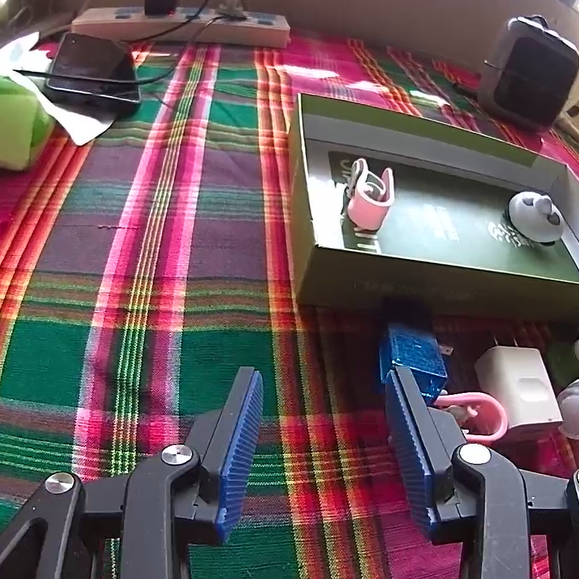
Operator: Depth reading at the box at (x=446, y=247)? [millimetres]
Robot: 228 mm
Operator: Could you tell me the width of the pink clip at (x=371, y=191)? [millimetres]
Robot: 25 mm
Operator: depth of the pink clip at (x=371, y=191)
[millimetres]
Robot: 216 mm
